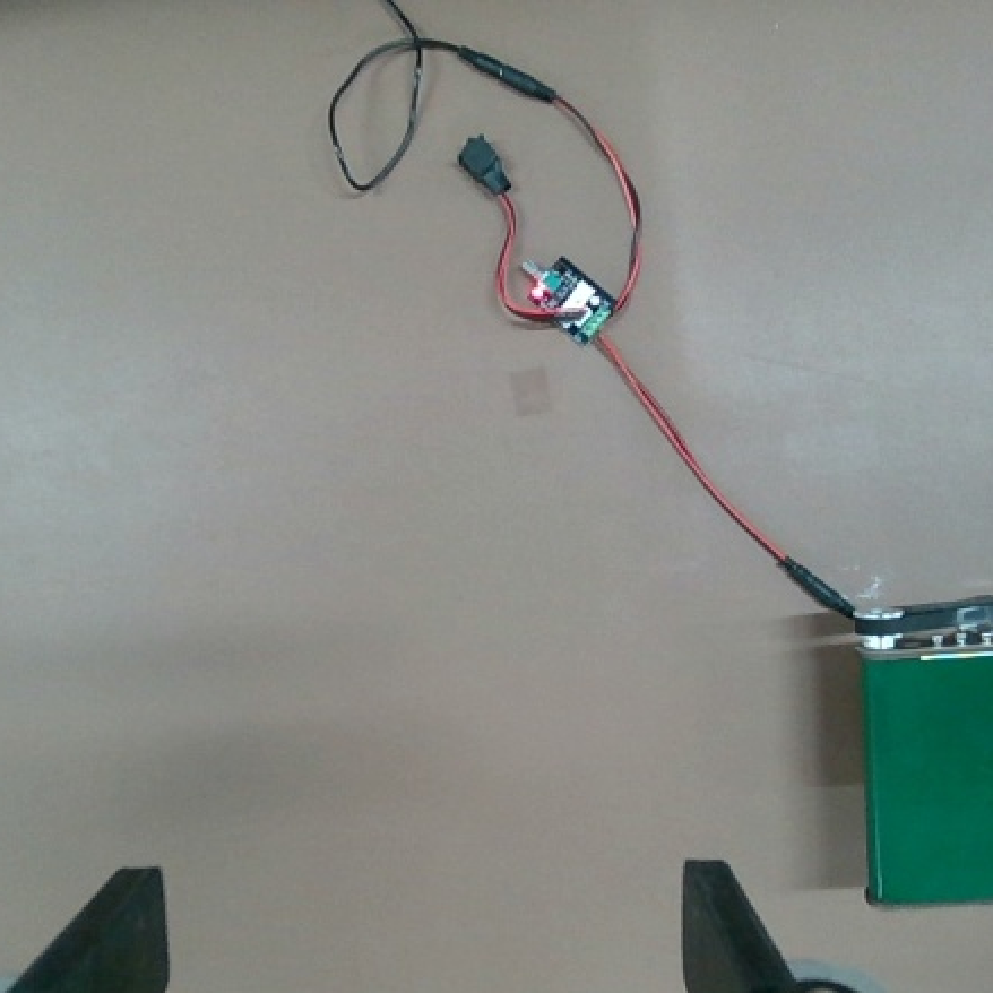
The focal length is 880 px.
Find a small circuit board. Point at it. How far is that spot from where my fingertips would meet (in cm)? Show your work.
Where the fingertips would meet: at (429, 884), depth ≈ 16.4 cm
Small circuit board: at (559, 288), depth ≈ 56.2 cm
Ahead = object depth - fingertip depth = 56.2 - 16.4 = 39.8 cm
Right of the fingertips ≈ 5.9 cm
Down from the fingertips ≈ -23.2 cm
Distance = √(ahead² + right² + down²) = √(39.8² + 5.9² + (-23.2)²) = 46.4 cm
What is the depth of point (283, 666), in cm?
59.9
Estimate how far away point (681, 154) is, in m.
0.56
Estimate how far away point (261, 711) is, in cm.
60.2
